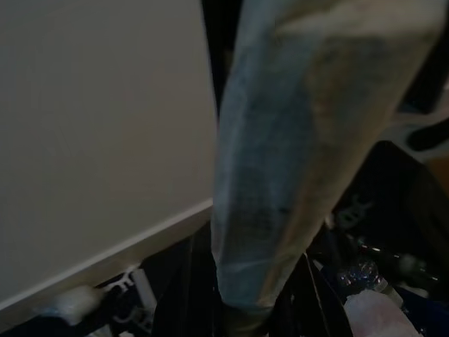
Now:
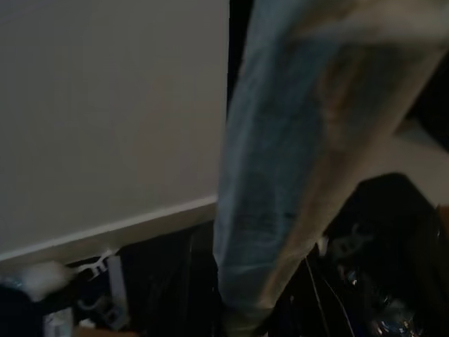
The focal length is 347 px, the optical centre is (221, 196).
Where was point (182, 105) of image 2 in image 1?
[177, 115]
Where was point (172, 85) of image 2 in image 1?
[166, 98]
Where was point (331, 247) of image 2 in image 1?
[337, 220]
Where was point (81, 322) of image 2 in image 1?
[120, 335]
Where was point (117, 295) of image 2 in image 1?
[148, 304]
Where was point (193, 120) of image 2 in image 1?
[189, 126]
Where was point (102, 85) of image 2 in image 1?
[105, 110]
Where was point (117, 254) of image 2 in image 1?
[140, 267]
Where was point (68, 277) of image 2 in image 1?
[99, 297]
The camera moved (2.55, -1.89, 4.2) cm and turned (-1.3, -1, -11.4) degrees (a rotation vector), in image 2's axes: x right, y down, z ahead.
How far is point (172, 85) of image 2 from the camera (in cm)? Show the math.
Same point in image 1: (166, 98)
Lens distortion: small
Corrected for the turn = (166, 98) rotated by (1.3, 1, 11.4) degrees = (193, 81)
Disparity in x = 193 − 172 = 21 px
Pixels from centre = 193 − 221 = -28 px
Depth = (focal length × move right − pixels from centre × move ahead) ÷ disparity = (347 × 2.55 − (-28) × 4.2) ÷ 21 = (884.85 − (-117.6)) ÷ 21 = 1002.45 ÷ 21 = 47.7 cm
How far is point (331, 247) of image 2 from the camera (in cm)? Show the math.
Same point in image 1: (337, 220)
Lens distortion: small
Corrected for the turn = (337, 220) rotated by (1.3, 1, 11.4) degrees = (337, 235)
Disparity in y = 235 − 247 = -12 px
Pixels from centre = 235 − 196 = 39 px
Depth = (focal length × move down − pixels from centre × move ahead) ÷ disparity = (347 × (-1.89) − 39 × 4.2) ÷ (-12) = (-655.83 − 163.8) ÷ (-12) = -819.63 ÷ (-12) = 68.3 cm
